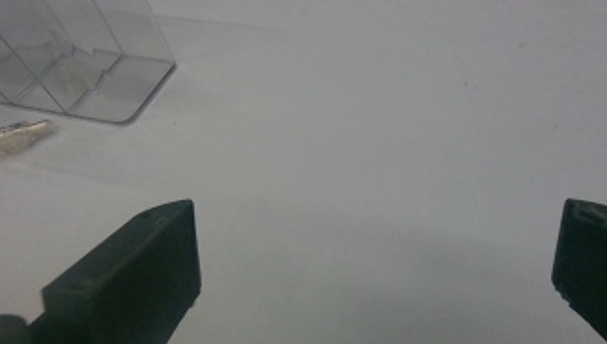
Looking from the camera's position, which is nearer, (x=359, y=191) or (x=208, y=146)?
(x=359, y=191)

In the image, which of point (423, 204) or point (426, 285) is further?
point (423, 204)

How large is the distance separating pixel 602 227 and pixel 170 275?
85 millimetres

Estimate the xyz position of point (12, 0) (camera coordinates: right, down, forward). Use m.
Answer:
(-0.126, -0.074, 0.191)

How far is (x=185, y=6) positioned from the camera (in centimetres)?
31.8

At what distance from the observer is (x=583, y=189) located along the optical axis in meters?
0.17

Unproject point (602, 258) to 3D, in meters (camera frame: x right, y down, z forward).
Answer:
(0.058, 0.017, 0.074)

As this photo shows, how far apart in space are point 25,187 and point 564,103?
28.6cm

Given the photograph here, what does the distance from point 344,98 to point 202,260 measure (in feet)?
0.38

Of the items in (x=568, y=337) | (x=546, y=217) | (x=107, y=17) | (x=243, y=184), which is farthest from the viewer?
(x=107, y=17)

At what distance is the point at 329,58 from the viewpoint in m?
0.25

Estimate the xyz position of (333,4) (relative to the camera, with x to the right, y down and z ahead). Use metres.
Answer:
(0.022, -0.119, 0.293)

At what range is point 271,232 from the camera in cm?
18.2

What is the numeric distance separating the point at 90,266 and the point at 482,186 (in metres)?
0.16

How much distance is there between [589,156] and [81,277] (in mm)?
209

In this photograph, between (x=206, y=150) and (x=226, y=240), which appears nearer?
(x=226, y=240)

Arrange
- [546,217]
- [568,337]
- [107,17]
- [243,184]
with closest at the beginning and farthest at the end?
1. [568,337]
2. [546,217]
3. [243,184]
4. [107,17]

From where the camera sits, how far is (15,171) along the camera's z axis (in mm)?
231

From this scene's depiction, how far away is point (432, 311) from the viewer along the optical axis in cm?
14.9

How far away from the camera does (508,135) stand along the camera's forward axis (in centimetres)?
19.7

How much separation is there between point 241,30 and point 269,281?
0.19 metres

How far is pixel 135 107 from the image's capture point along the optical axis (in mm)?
249

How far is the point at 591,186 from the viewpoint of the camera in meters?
0.17
